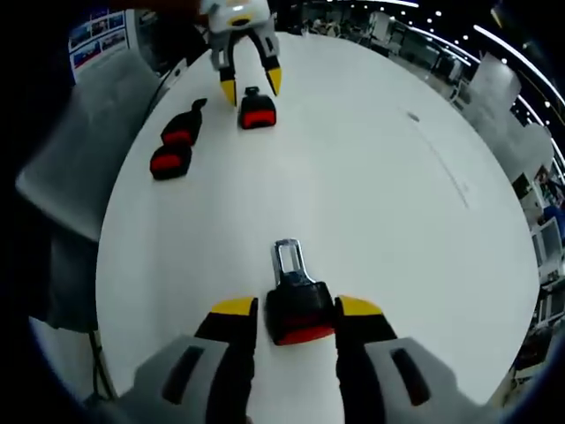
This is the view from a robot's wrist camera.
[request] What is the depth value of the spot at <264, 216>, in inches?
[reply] 7.3 inches.
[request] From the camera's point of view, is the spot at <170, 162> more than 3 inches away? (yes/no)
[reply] Yes.
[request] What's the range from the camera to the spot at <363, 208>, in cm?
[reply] 19.8 centimeters.
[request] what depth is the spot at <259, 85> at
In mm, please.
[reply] 331 millimeters.
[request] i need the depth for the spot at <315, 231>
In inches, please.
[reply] 7.1 inches.
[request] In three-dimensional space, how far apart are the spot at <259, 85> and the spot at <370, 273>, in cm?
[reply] 40.5 centimeters.
